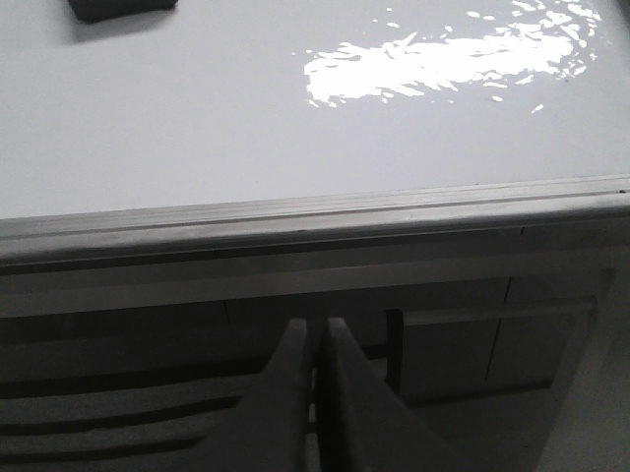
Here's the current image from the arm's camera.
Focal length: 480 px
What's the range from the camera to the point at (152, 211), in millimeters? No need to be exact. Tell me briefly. Its depth is about 243 mm.
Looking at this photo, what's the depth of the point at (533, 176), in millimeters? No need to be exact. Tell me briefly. It's 254 mm away.
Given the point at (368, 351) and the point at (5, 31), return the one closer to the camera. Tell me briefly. The point at (5, 31).
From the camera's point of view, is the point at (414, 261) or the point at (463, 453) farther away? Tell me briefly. the point at (463, 453)
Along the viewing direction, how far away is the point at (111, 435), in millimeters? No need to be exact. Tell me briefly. Somewhere near 388 mm.
